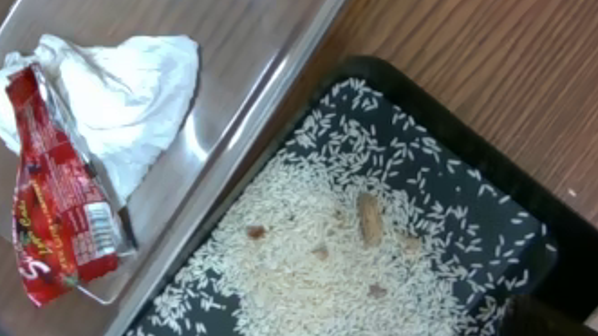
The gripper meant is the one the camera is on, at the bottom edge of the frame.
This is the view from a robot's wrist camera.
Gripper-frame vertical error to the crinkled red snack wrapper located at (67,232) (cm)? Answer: 13.5 cm down
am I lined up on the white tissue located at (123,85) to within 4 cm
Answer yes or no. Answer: No
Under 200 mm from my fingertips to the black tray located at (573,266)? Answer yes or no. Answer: No
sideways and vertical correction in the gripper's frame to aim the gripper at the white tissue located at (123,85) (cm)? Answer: 5.5 cm left, 5.9 cm down
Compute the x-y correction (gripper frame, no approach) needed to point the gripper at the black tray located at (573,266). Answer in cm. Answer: 20.3 cm right, 14.5 cm down
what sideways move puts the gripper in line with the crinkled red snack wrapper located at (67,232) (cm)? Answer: 8.6 cm left
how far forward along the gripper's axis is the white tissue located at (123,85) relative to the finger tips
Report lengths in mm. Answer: Around 250 mm
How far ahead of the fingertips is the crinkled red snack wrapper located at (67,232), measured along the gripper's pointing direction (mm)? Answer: Around 210 mm
